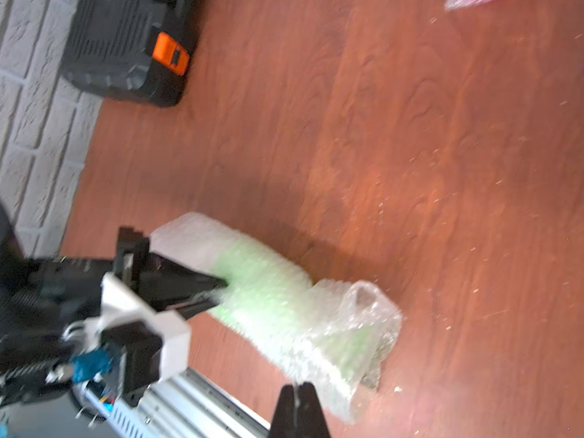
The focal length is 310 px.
In this picture, how far from the camera is the surface at x=85, y=170, in inches?
24.7 inches

checking depth order, the surface at x=343, y=77 or the surface at x=373, y=423 nearer the camera?
The surface at x=373, y=423

Which is the far one, the surface at x=534, y=362 or the surface at x=80, y=219?
The surface at x=80, y=219

The surface at x=305, y=246 closer than the surface at x=260, y=60? Return a boolean.
True

